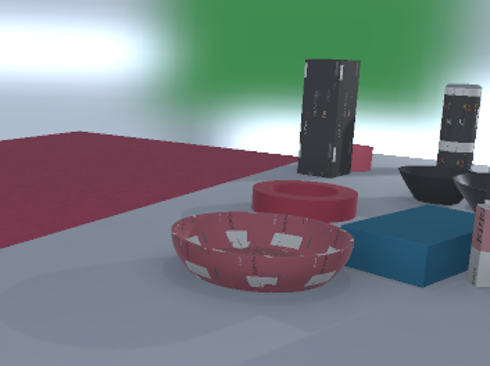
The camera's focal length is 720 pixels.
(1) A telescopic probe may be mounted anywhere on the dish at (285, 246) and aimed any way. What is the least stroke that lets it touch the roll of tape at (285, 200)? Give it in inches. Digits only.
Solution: 4.3
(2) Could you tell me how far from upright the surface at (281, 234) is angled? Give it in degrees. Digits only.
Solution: 27
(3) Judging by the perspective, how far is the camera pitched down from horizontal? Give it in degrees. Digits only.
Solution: 10
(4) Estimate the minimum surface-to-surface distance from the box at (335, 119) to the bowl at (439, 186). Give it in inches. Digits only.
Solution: 4.6
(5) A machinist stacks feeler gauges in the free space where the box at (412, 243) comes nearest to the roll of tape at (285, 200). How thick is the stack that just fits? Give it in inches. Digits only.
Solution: 3.4
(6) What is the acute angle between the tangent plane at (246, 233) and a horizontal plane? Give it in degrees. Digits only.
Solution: 61
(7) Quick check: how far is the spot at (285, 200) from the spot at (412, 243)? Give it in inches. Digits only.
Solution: 8.4
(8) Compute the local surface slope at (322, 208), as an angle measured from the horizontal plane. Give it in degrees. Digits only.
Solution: 89
